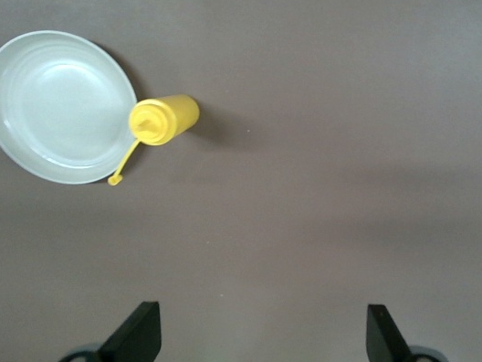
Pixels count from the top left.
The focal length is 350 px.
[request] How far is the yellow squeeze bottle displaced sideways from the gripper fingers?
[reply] Left 5in
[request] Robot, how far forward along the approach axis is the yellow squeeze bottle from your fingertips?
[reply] 8in
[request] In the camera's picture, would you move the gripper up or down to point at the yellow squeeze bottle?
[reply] Up
